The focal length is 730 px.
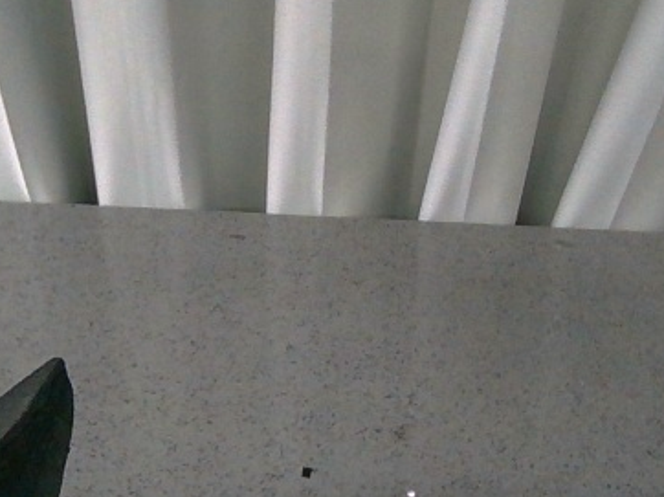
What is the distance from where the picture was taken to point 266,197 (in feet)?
2.205

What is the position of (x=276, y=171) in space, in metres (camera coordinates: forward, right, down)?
(0.646, -0.050, -0.068)

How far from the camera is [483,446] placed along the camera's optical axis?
0.446 metres

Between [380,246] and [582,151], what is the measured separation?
0.627 feet

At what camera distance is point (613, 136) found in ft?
1.987

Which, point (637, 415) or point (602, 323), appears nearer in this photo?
point (637, 415)

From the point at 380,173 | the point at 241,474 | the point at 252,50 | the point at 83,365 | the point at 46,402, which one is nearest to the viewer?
the point at 46,402

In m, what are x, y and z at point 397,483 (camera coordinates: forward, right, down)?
(0.419, 0.037, 0.133)

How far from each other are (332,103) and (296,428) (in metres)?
0.272

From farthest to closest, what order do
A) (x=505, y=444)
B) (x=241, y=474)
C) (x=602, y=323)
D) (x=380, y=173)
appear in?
(x=380, y=173)
(x=602, y=323)
(x=505, y=444)
(x=241, y=474)

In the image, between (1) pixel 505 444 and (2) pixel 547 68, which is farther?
(2) pixel 547 68

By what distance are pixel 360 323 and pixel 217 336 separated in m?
0.105

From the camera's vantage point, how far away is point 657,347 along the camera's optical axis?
1.760 ft

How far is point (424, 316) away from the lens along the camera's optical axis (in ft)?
1.809

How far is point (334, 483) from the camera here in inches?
16.38

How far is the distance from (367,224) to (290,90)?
0.471 feet

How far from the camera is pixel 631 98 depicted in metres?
0.581

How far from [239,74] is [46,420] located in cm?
55.7

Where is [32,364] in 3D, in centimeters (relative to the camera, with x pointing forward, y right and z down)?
(48.2, -20.1, 7.7)

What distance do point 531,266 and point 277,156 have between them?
234mm

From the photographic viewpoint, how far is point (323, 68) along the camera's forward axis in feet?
1.876

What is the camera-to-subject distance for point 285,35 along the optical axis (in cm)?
55.9

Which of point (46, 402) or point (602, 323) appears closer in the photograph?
point (46, 402)
